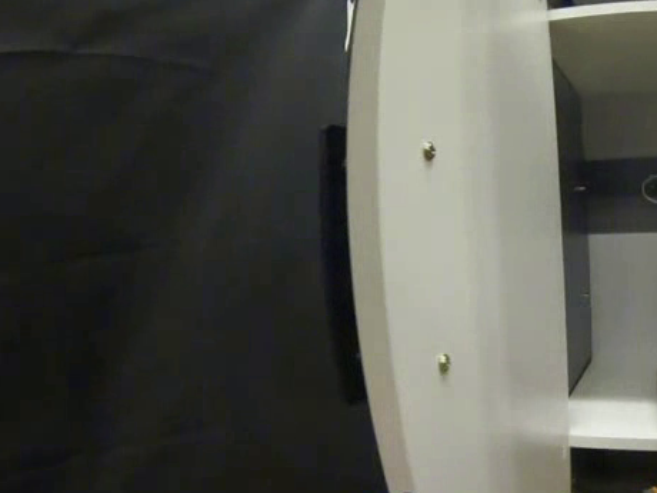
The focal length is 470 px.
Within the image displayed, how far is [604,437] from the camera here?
0.319 m

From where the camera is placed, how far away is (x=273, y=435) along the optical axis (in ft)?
2.623

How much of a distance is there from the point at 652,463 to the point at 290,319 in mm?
671

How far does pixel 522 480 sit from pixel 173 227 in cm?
65.1

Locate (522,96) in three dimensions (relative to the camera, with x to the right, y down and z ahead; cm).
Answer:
(12.2, -12.2, 28.1)

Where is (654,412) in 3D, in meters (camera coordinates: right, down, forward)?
(0.311, 0.189, 0.336)

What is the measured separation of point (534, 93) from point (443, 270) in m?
0.216

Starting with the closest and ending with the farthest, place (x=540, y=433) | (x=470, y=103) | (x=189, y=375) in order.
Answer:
(x=470, y=103) < (x=540, y=433) < (x=189, y=375)

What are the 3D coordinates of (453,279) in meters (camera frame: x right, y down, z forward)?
(0.054, 0.016, 0.190)

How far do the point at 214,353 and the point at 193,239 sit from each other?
0.693 ft

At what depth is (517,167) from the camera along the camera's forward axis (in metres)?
0.266

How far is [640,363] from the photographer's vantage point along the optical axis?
1.604ft

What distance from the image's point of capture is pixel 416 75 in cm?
17.2

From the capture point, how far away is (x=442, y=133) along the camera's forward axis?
0.615 ft

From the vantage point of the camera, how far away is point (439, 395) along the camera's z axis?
0.562ft

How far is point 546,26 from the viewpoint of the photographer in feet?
1.138

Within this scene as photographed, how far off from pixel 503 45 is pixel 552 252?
7.29 inches

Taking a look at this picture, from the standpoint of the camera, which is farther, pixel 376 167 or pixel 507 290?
pixel 507 290

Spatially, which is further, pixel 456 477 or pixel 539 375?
pixel 539 375

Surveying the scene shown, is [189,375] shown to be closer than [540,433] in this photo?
No

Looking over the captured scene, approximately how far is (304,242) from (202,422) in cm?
42.0

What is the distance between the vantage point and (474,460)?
190 millimetres

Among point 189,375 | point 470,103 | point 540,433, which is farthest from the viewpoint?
point 189,375
